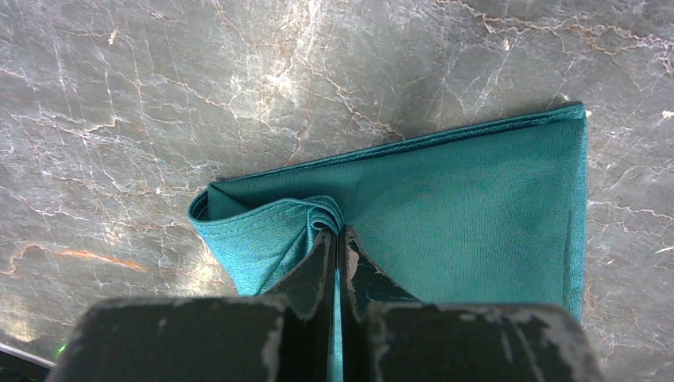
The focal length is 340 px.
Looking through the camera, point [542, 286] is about 16 centimeters away.
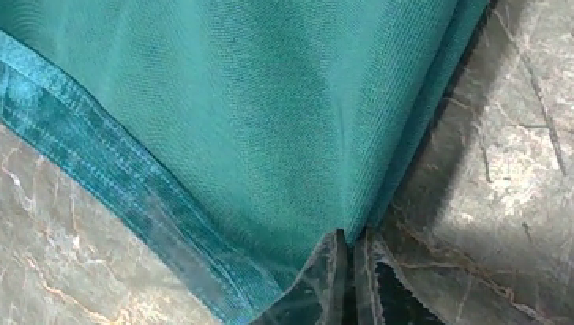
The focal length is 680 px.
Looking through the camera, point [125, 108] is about 21 centimeters away.
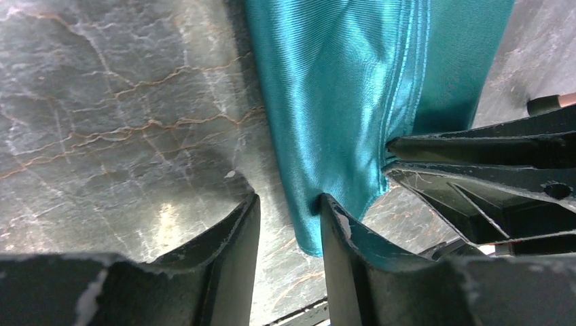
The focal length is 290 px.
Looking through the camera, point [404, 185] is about 18 centimeters away.
